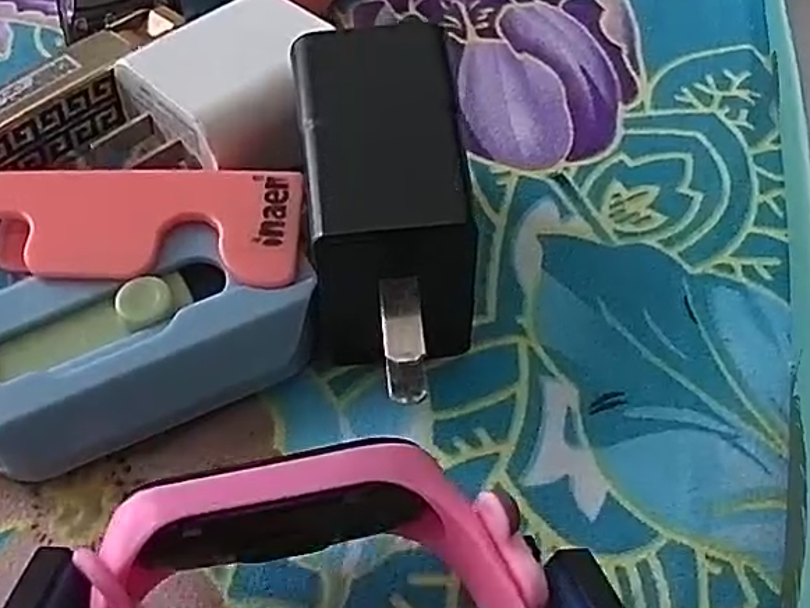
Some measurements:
Is the black charger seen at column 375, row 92 wider than 5 cm across? Format: JSON
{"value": false}
To get the black charger to the pink watch, which way does it have to go in the frame: down or up? Format: JSON
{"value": "down"}
